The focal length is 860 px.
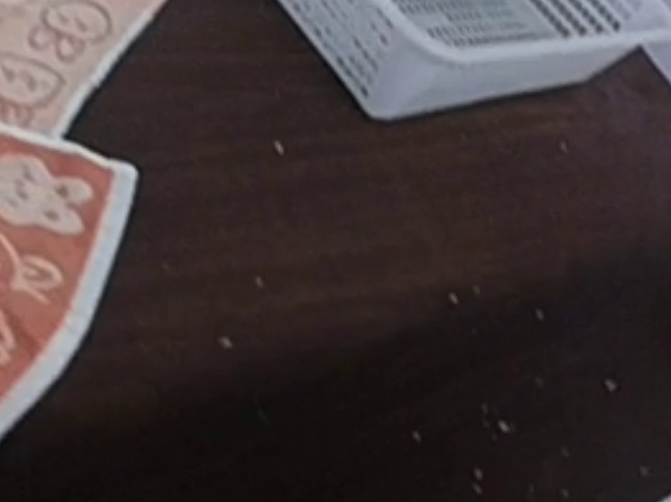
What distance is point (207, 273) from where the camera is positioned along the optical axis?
482mm

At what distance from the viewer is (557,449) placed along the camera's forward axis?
19.61 inches

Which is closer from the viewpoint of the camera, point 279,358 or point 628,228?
point 279,358

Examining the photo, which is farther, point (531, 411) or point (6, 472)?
point (531, 411)

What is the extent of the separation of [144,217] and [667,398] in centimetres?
37.3

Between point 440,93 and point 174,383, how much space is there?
0.29 m

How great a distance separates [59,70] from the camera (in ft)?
1.73

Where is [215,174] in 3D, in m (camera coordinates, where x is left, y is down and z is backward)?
(0.074, -0.048, -0.529)

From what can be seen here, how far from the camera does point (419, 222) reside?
22.59 inches

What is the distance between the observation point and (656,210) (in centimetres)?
70.5

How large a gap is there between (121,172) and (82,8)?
15.4 centimetres

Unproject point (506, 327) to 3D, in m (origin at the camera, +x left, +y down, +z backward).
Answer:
(-0.110, 0.049, -0.546)

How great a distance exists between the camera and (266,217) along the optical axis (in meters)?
0.52

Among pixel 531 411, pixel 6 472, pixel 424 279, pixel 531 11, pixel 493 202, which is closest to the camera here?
pixel 6 472

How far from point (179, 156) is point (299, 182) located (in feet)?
0.26

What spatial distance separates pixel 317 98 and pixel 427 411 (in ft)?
0.82

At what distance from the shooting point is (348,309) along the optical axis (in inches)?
19.83

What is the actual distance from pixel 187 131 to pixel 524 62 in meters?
0.26

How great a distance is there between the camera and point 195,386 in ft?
1.43

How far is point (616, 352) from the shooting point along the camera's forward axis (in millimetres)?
573

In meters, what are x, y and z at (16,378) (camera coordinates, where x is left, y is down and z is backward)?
(0.155, 0.057, -0.395)

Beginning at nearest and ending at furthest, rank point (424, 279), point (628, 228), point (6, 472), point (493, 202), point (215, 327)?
point (6, 472)
point (215, 327)
point (424, 279)
point (493, 202)
point (628, 228)

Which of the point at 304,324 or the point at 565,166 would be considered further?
the point at 565,166
